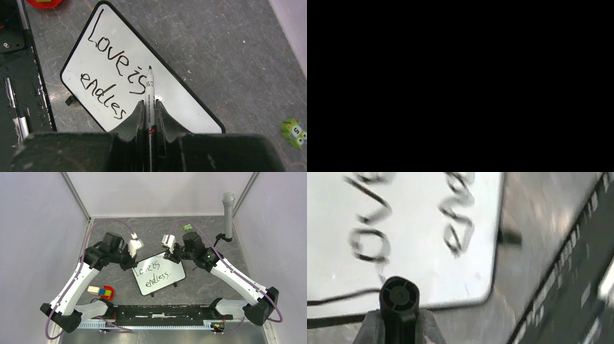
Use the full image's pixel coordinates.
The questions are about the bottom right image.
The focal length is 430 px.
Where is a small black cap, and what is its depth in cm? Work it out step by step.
Position in the image: (399, 308)
Opposite edges: (384, 323), (418, 323)
Size in pixels = 418 - 384 = 34 px
Real size ≈ 1.0 cm
Distance = focal length · real size / size in pixels = 430 · 1.0 / 34 = 12.6 cm
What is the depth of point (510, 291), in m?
0.404
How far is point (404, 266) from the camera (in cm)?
29.3
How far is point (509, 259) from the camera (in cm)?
40.2
